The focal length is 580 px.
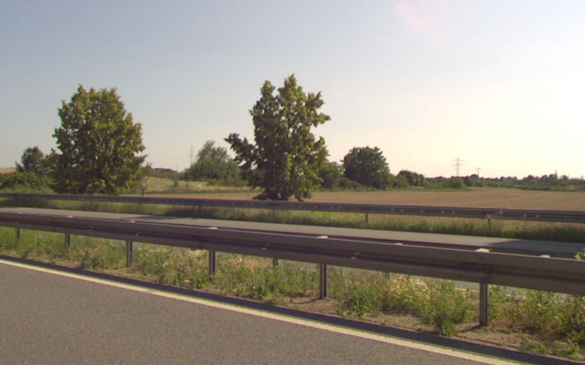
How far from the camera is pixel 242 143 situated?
25405 millimetres

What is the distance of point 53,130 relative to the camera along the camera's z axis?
33.5m

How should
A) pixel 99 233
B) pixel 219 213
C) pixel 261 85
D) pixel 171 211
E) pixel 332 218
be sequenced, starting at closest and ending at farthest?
pixel 99 233
pixel 332 218
pixel 219 213
pixel 171 211
pixel 261 85

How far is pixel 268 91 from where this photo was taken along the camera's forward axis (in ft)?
88.3

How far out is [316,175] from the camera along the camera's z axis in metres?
26.4

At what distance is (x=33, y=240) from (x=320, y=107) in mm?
16922

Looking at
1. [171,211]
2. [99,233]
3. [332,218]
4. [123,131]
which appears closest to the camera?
[99,233]

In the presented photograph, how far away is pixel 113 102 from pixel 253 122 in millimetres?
13710

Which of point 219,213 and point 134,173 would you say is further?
point 134,173

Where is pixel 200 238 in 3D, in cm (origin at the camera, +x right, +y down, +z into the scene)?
(-132, 77, 812)

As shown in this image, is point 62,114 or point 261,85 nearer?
point 261,85

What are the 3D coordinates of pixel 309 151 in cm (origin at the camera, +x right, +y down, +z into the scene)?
(67, -138, 2648)

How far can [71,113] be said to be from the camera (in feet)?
111

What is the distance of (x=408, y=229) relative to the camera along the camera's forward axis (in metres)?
18.0

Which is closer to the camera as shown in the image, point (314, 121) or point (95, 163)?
point (314, 121)

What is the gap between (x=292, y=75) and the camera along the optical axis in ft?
89.8

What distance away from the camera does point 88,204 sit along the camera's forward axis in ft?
94.5

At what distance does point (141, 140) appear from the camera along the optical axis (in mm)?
36219

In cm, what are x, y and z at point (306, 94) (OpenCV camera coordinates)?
(55, -393, 2651)

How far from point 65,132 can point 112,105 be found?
3296mm

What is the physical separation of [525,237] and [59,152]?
29197 mm

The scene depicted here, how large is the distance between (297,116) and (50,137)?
53.3ft

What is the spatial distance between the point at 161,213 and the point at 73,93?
1415 centimetres
